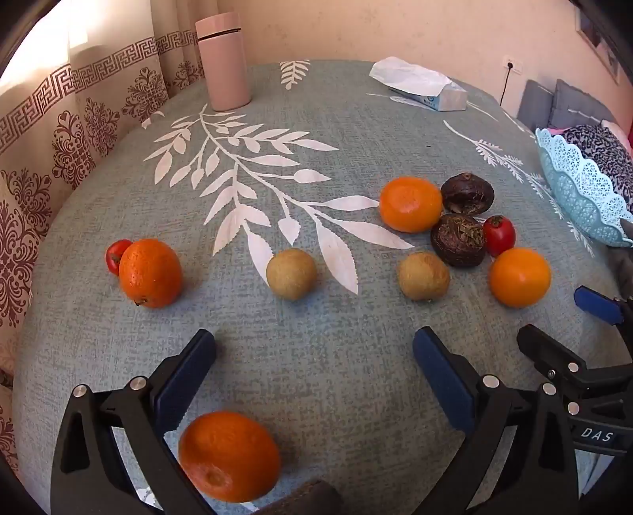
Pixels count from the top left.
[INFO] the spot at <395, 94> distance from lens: 32 centimeters
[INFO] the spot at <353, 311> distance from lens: 12 centimeters
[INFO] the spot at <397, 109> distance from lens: 28 centimeters
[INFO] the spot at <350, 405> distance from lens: 9 centimeters
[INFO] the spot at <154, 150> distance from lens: 22 centimeters
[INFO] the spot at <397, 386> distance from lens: 10 centimeters
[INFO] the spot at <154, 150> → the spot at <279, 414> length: 29 centimeters
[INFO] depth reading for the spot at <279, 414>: 9 centimeters
